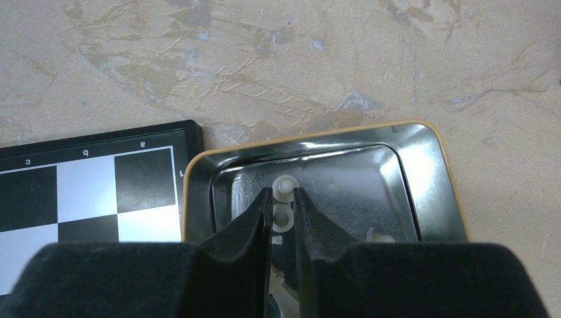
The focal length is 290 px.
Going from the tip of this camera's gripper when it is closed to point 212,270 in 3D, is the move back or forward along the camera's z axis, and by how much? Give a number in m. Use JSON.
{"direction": "back", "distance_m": 0.109}

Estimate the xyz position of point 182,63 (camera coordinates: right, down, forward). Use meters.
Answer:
(-0.067, -0.065, 0.186)

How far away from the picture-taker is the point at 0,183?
154 millimetres

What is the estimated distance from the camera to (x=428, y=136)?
130 millimetres

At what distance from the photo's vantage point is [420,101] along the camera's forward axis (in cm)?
18.2

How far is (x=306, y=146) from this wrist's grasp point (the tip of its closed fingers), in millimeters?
28

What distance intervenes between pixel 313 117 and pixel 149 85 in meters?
0.107

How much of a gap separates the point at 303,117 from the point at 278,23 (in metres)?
0.068

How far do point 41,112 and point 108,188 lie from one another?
78 millimetres

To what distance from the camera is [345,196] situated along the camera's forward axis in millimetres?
167

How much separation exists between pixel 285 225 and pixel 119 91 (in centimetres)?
13.5

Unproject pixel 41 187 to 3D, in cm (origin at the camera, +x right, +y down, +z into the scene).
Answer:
(-13.2, 1.3, 15.4)

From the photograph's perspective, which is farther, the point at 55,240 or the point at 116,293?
the point at 55,240

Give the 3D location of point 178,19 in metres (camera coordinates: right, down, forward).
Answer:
(-0.072, -0.097, 0.191)

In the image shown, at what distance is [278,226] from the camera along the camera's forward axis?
0.507 feet

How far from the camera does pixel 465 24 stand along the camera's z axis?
19.3cm

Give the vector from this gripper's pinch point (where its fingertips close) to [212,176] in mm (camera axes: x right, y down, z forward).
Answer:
(-40, -8, 12)

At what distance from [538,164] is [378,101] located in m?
0.106

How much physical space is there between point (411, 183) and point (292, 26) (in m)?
0.126

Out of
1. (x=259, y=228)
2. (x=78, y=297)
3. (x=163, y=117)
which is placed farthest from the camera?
(x=163, y=117)

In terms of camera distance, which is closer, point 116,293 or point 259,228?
point 116,293

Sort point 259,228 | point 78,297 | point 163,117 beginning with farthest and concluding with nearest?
point 163,117, point 259,228, point 78,297

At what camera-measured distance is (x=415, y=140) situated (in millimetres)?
145

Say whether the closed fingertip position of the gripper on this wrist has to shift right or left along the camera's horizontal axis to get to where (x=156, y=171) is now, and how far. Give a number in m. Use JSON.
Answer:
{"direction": "left", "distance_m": 0.069}

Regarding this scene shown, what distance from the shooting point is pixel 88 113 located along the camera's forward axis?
0.179 meters

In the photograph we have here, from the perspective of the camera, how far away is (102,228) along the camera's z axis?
0.150m

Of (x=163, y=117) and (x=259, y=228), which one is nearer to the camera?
(x=259, y=228)
